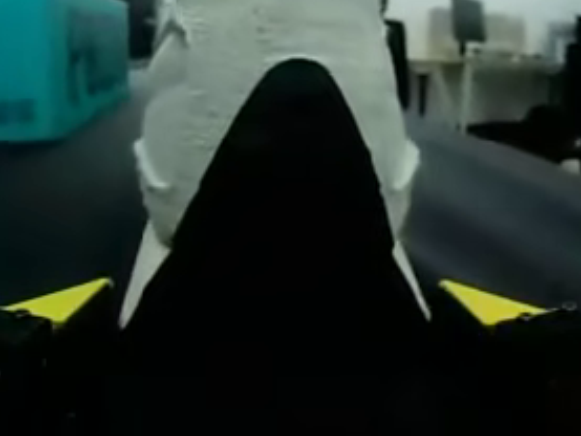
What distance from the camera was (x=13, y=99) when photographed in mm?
335

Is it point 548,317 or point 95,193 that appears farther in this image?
point 95,193

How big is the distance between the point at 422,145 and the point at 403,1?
126.30 inches

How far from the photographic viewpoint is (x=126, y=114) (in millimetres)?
512

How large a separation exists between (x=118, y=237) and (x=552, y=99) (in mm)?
3893

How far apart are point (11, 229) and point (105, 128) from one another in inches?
10.09

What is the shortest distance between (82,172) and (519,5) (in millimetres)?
4060

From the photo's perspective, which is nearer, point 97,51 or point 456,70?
point 97,51

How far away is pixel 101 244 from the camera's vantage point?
0.184m

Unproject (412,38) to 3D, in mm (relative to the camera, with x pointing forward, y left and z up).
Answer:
(3145, -962, 1360)

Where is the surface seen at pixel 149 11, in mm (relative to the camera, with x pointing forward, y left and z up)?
(2332, 848, 1201)

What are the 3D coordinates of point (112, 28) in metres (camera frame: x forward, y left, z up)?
(0.550, 0.256, 0.260)

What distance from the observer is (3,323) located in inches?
2.81

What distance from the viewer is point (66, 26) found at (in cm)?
36.0

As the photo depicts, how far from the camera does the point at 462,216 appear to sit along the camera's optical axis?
0.215 meters

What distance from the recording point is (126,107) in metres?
0.552

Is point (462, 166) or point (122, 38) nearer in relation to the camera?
point (462, 166)

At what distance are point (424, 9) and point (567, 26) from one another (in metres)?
1.634

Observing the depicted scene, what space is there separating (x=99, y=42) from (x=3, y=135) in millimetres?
211

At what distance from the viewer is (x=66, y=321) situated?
8.2cm

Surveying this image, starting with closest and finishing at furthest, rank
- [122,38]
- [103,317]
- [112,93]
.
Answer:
[103,317]
[112,93]
[122,38]

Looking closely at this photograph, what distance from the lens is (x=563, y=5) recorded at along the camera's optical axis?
329.8cm

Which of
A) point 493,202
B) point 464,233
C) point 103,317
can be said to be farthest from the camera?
point 493,202
